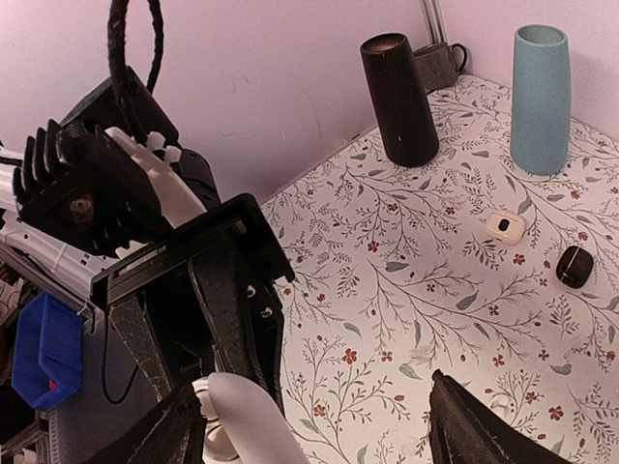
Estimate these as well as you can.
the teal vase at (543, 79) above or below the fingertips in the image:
Above.
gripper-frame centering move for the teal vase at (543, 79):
11 inches to the right; 5 inches up.
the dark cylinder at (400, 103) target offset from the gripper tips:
5 inches to the right; 3 inches up; 17 inches forward.
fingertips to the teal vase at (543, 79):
17 inches.
